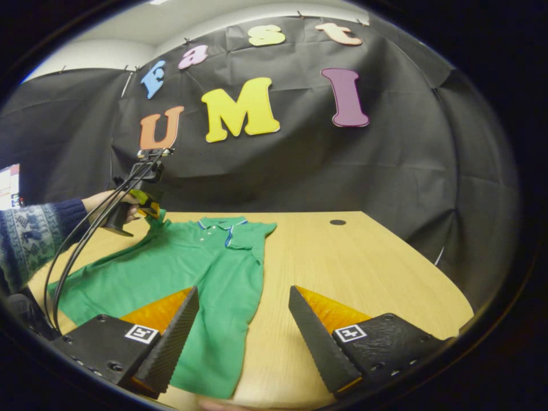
camera to the point at column 99, row 212 distance pls
In cm, please.
22.9 cm
Of the point at column 128, row 107 and the point at column 357, row 241, which sits deeper in the scene?
the point at column 128, row 107
What is the depth value of the point at column 164, row 250, in cm?
38.0 cm
Checking: how far is the point at column 370, row 153 from my camera right now, in cm?
60.9 cm
